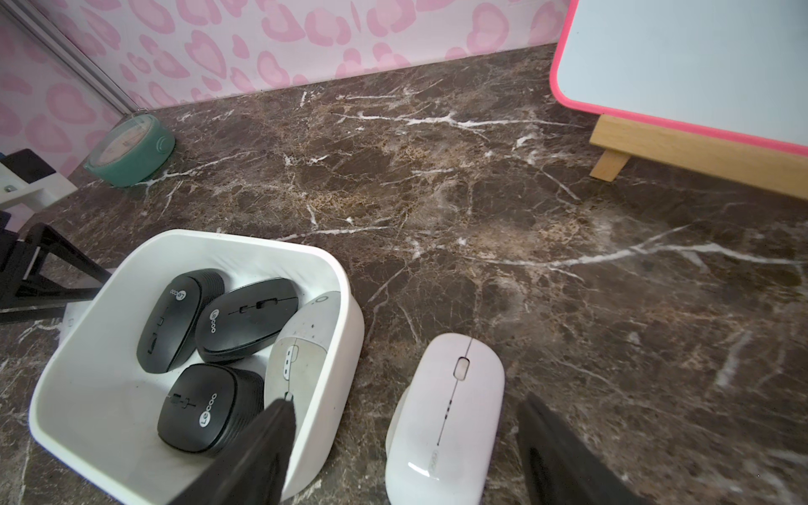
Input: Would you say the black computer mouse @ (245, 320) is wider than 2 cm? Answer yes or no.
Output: yes
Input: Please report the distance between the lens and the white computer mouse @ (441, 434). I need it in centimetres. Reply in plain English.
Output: Estimated at 16.8 cm.
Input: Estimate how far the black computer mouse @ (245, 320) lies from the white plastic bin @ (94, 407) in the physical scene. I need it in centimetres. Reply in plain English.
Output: Around 12.4 cm, point to point.
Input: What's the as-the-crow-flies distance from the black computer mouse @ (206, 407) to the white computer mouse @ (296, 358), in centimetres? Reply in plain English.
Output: Approximately 8.1 cm.
